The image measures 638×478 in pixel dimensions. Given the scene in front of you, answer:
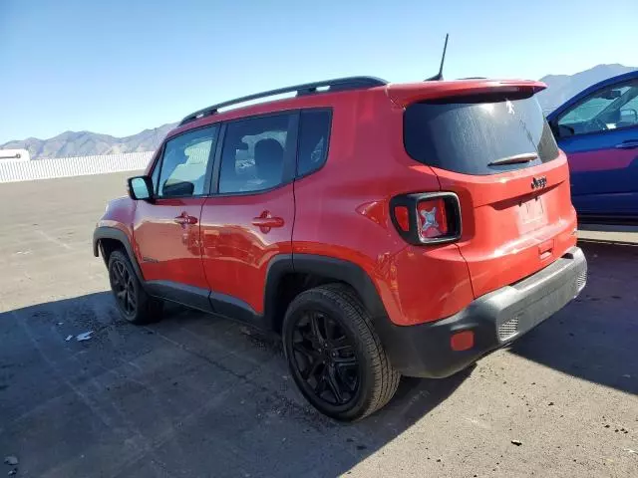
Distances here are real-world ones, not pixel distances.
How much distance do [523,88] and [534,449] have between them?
192 centimetres

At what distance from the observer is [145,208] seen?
4207 mm

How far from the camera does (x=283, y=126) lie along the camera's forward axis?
2943mm

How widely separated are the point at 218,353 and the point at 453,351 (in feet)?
7.07

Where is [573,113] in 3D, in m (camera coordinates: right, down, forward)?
(2.78, -1.37, 5.26)

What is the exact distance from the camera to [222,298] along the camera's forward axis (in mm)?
3420

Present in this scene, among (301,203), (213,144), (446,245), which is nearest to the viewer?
(446,245)

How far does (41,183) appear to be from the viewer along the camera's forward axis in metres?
31.6

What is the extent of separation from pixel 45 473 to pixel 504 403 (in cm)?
253

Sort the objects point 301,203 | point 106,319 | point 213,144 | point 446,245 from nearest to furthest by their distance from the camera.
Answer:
point 446,245
point 301,203
point 213,144
point 106,319

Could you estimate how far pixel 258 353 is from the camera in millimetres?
3742

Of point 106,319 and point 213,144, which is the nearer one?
point 213,144

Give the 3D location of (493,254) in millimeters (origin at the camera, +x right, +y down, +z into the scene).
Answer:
(839, 74, 2314)

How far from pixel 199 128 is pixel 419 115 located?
6.45 ft

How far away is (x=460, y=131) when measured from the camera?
2.38 meters

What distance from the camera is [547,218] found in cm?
273

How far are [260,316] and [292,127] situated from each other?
1.19 metres

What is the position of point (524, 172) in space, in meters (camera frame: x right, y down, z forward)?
(1.09, -0.35, 2.55)

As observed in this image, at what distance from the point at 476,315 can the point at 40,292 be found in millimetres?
5830

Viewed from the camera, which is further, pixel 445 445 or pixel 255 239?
pixel 255 239

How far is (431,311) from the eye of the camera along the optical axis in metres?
2.22

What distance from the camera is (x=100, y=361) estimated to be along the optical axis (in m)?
3.88

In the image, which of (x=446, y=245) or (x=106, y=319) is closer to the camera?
(x=446, y=245)
